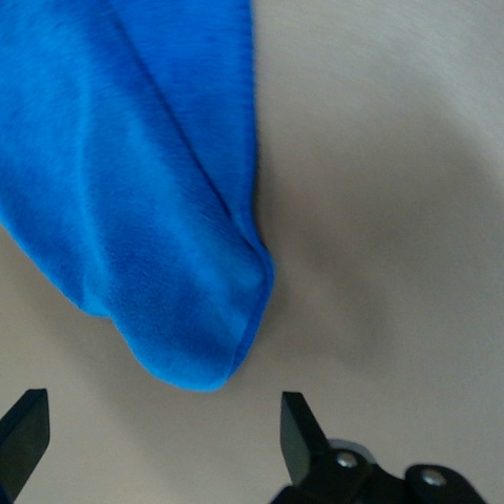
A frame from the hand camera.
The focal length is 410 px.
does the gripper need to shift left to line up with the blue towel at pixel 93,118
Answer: yep
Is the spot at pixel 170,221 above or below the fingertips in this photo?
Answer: above
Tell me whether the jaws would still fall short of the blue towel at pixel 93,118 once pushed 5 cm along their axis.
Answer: nope
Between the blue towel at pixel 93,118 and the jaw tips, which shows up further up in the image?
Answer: the blue towel at pixel 93,118
